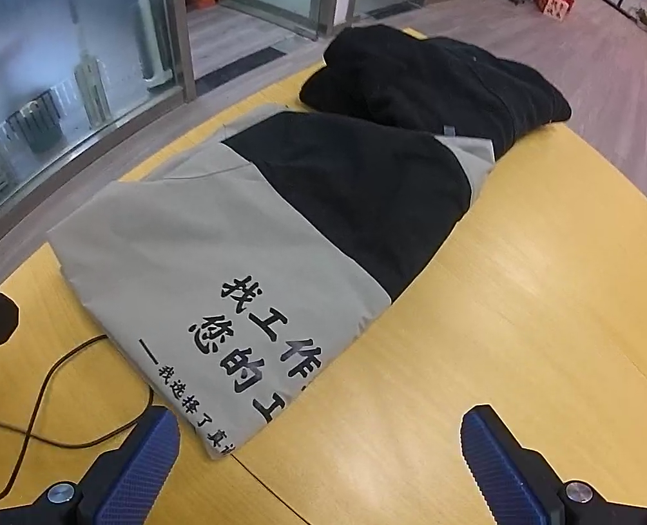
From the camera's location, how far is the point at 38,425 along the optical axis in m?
0.26

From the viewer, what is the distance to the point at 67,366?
294 millimetres

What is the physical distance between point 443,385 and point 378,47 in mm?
391

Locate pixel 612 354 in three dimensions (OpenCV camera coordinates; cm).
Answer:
(32.8, 9.6, 35.1)

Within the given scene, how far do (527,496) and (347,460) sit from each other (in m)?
0.24

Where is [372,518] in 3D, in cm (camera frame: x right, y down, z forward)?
(3.8, 19.6, 25.6)

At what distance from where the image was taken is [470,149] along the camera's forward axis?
0.42 metres

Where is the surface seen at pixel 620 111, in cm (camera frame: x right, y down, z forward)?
(223.9, -121.4, 221.7)

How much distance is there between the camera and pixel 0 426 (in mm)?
253

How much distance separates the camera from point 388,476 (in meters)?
0.28

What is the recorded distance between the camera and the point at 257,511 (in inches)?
10.01

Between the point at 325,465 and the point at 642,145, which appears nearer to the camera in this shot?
the point at 325,465

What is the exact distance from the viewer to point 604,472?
281 mm

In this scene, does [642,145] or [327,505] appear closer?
[327,505]

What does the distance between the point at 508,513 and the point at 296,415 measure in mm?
237

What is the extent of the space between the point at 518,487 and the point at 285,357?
24.6cm

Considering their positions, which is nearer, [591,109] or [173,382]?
[173,382]

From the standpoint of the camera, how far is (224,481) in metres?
0.26

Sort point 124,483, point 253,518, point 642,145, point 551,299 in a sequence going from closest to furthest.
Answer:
point 124,483 < point 253,518 < point 551,299 < point 642,145

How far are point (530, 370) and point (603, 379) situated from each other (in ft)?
0.35

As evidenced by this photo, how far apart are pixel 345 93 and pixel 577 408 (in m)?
0.45

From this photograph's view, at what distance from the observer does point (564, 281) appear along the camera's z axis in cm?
39.0

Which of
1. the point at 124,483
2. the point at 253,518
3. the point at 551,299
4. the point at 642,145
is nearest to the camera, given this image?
the point at 124,483
